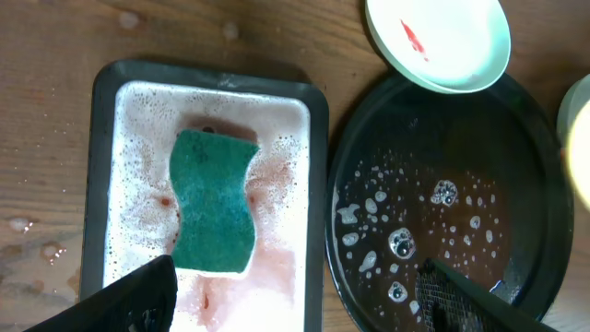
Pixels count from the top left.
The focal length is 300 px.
Question: Along the gripper's axis, how far is the foamy pan at pixel <102, 185> ahead of the jaws? A rough figure will do.
Answer: 139 mm

Question: Tell me the sideways offset of the sponge at pixel <214, 202> relative to the end effector. A rough figure will do.
Answer: Left: 69 mm

Question: How far does the foamy pan at pixel <102, 185> sit to either side of the jaws? A rough figure will do.
Answer: Left: 158 mm

Question: How much more must the gripper move forward for its fingers to be level with the sponge at pixel <214, 202>? A rough figure will do.
Answer: 142 mm

